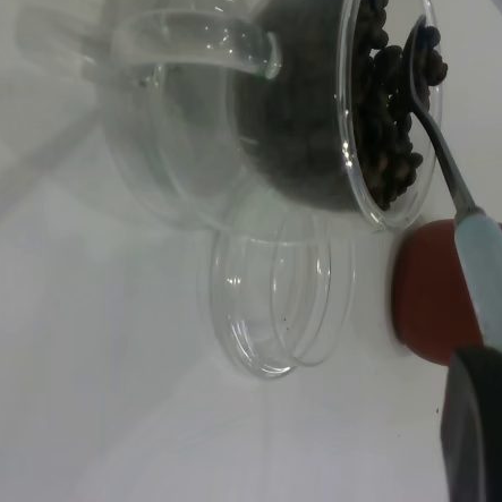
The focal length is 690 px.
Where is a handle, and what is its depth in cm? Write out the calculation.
Position in the image: (221, 40)
Endpoints: (195, 62), (199, 12)
Size in the image = √((199 − 195)² + (62 − 12)²) = 50 px
True size ≈ 1.3 cm
Depth = focal length × true size / size in the image = 690 × 1.3 / 50 = 17.9 cm
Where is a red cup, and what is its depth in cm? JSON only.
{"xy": [433, 314], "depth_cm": 40.9}
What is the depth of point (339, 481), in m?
0.380
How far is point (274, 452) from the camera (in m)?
0.320
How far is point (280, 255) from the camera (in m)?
0.312
